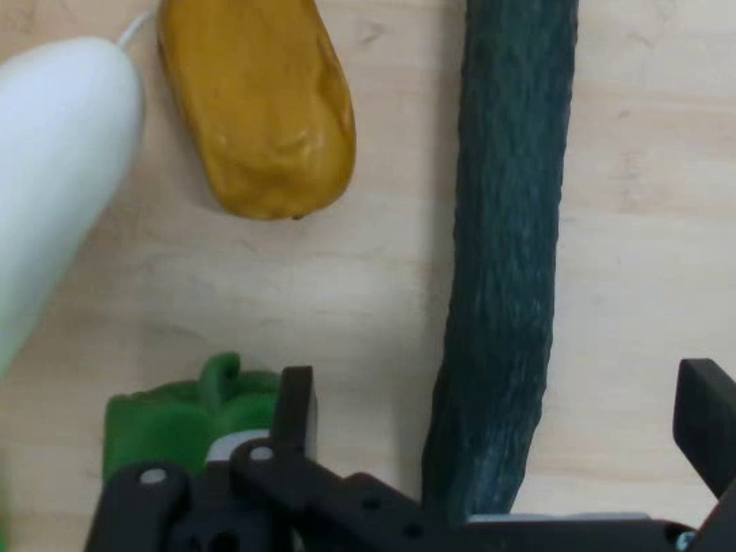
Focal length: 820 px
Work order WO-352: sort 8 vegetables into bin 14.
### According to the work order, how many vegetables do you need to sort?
8 vegetables

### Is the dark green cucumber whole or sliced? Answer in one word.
Whole

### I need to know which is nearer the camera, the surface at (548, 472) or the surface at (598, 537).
The surface at (598, 537).

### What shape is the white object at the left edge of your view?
It is long and smooth with a rounded end.

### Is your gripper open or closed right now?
My gripper is open, with its fingers spread wide apart.

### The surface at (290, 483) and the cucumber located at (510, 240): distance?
Around 160 mm, point to point.

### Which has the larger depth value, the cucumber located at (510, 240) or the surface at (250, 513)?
The cucumber located at (510, 240), by depth.

